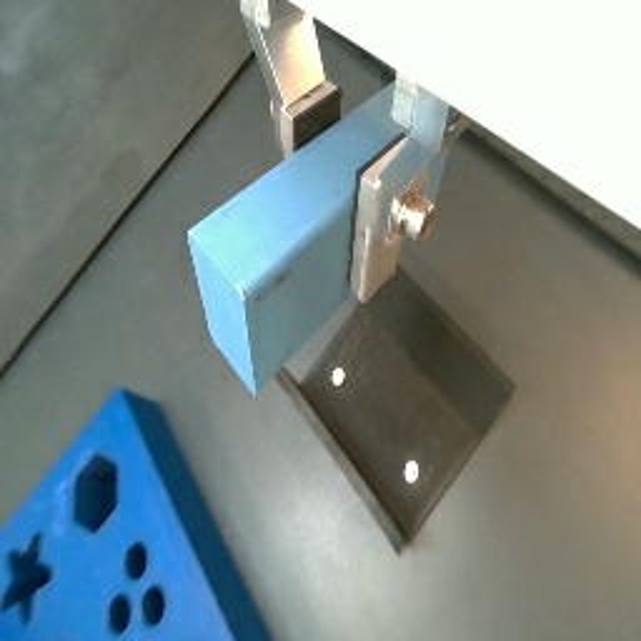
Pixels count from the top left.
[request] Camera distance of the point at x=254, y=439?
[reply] Its depth is about 32.2 centimetres.
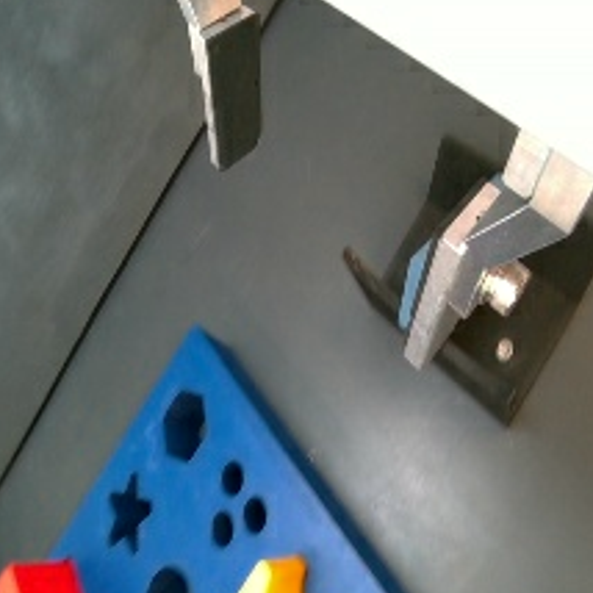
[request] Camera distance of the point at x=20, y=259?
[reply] Its depth is about 44.2 centimetres.
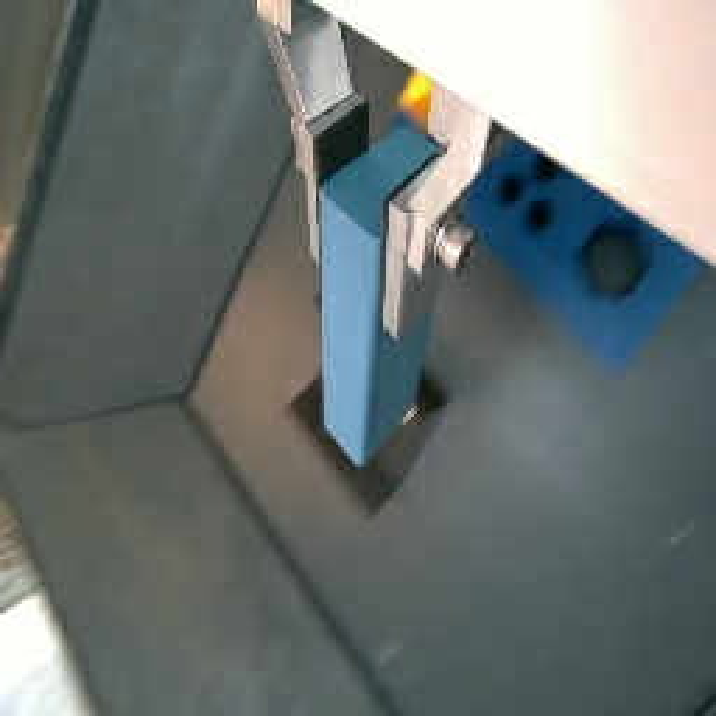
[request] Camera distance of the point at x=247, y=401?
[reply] Its depth is about 51.7 centimetres.
